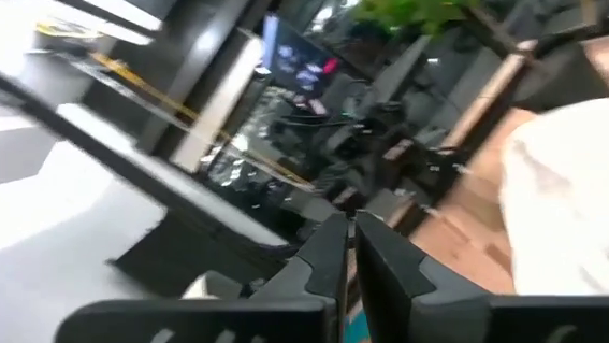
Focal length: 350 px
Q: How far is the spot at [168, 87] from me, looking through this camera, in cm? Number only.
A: 365
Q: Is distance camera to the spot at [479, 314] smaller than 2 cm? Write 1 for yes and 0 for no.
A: 0
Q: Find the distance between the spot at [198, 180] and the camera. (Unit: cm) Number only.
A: 385
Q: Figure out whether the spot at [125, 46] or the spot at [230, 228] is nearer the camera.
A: spot at [230, 228]
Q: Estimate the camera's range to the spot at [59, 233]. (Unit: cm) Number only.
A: 313
